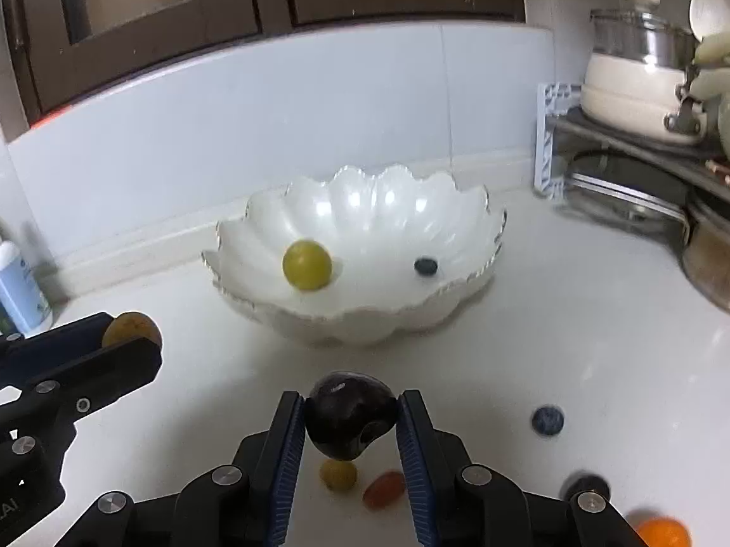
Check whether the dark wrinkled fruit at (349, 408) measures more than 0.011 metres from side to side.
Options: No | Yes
Yes
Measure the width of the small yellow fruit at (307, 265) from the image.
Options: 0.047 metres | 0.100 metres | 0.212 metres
0.047 metres
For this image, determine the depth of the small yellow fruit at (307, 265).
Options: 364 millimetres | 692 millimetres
364 millimetres
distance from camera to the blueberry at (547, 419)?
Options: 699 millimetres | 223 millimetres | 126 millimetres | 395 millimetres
223 millimetres
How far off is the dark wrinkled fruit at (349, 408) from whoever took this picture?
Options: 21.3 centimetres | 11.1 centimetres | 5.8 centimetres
11.1 centimetres
